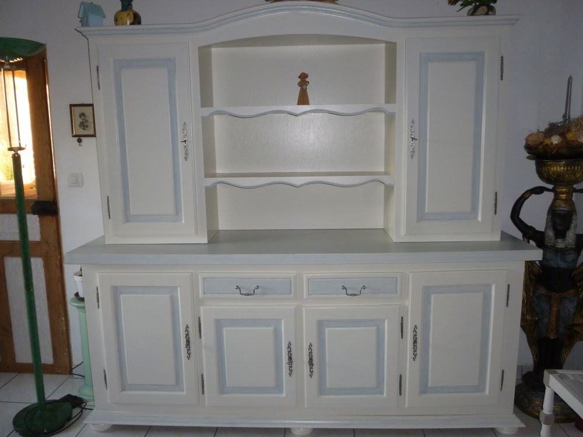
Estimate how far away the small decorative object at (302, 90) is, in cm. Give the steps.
Edge pixels: (303, 72), (303, 105)
Actual size: about 16.4 cm
Size in pixels = 105 - 72 = 33 px
Focal length: about 450 px
Depth = focal length * actual size / size in pixels = 450 * 16.4 / 33 = 223.6 cm
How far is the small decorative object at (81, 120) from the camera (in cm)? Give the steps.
Edge pixels: (82, 103), (82, 137)
Actual size: about 18.8 cm
Size in pixels = 137 - 103 = 34 px
Depth = focal length * actual size / size in pixels = 450 * 18.8 / 34 = 248.8 cm
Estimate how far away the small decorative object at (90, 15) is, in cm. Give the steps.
Edge pixels: (77, 14), (105, 14)
Actual size: about 13.4 cm
Size in pixels = 105 - 77 = 28 px
Depth = focal length * actual size / size in pixels = 450 * 13.4 / 28 = 215.4 cm
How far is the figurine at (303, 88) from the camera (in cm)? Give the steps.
Edge pixels: (303, 72), (303, 105)
Actual size: about 16.4 cm
Size in pixels = 105 - 72 = 33 px
Depth = focal length * actual size / size in pixels = 450 * 16.4 / 33 = 223.6 cm
